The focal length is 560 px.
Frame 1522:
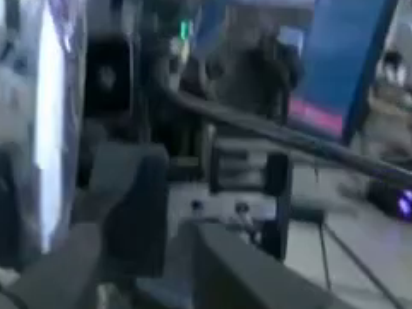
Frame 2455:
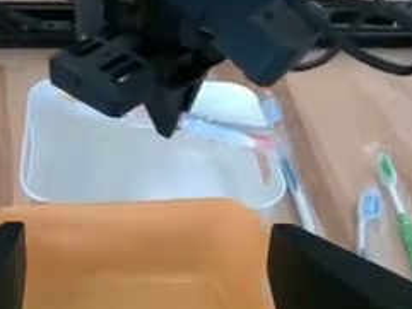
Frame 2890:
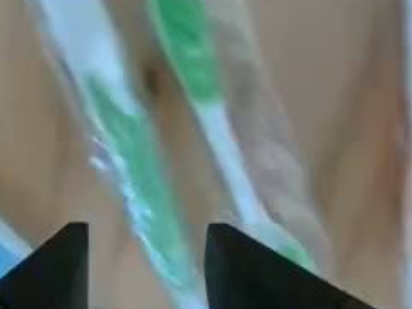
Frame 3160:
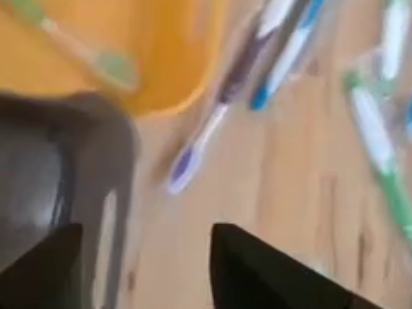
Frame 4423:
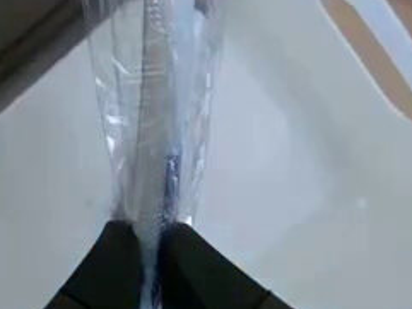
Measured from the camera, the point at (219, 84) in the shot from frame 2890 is 13.3 centimeters away.
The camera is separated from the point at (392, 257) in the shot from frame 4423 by 27.9 centimeters.
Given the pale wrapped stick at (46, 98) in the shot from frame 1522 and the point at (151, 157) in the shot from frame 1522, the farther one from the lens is the point at (151, 157) in the shot from frame 1522.
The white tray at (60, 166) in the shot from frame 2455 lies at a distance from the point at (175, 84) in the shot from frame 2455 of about 20.5 centimeters.
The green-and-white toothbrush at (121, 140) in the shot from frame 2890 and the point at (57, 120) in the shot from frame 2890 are 1.6 centimeters apart.
